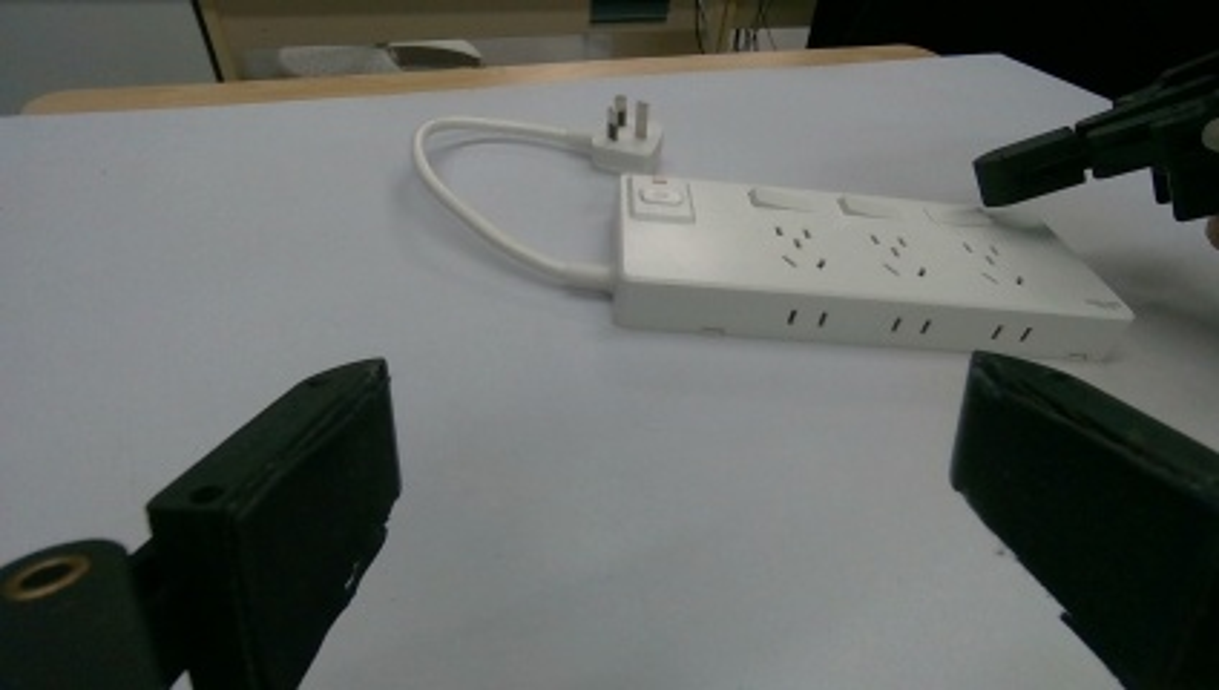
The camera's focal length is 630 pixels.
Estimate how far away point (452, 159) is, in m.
0.35
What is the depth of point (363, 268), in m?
0.27
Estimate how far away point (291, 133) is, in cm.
34.9
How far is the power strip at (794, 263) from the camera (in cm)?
27.2
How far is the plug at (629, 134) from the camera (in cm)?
34.4
